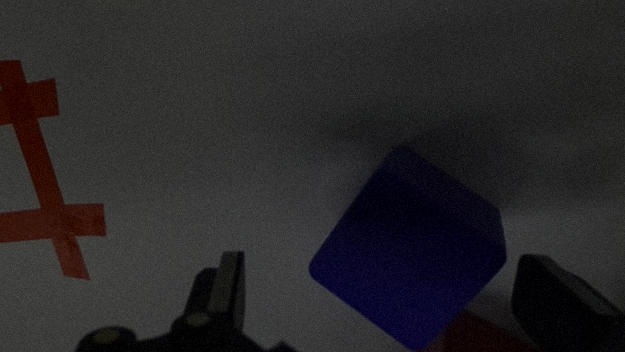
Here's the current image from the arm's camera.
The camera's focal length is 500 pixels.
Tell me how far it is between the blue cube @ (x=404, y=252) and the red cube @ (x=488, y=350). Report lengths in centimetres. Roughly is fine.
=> 7 cm.
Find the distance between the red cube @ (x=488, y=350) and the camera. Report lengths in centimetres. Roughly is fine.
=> 19 cm.
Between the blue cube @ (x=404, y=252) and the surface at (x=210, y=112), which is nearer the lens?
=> The blue cube @ (x=404, y=252).
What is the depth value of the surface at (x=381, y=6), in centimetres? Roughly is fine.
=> 20 cm.
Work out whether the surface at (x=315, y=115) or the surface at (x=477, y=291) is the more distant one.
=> The surface at (x=315, y=115).
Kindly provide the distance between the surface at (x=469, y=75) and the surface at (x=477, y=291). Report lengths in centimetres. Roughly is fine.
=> 8 cm.
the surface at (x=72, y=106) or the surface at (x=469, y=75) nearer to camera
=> The surface at (x=469, y=75).
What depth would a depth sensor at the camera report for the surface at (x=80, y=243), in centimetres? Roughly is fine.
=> 27 cm.
